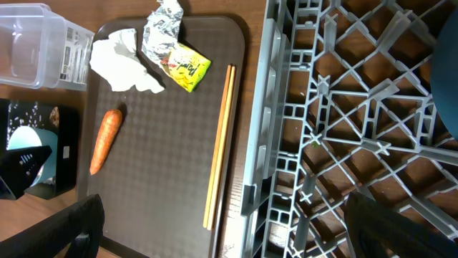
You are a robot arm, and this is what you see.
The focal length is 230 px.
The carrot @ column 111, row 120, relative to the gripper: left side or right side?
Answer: left
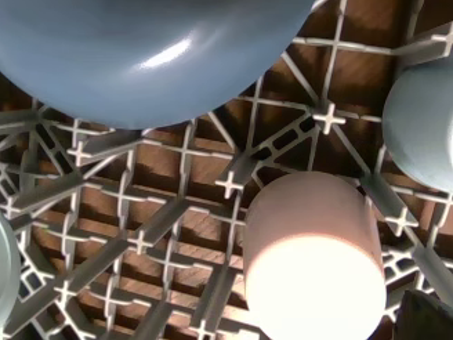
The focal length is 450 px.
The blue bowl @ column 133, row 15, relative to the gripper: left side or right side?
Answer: left
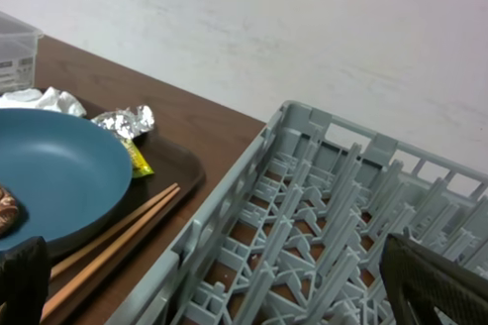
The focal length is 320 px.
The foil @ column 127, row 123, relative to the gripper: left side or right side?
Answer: left
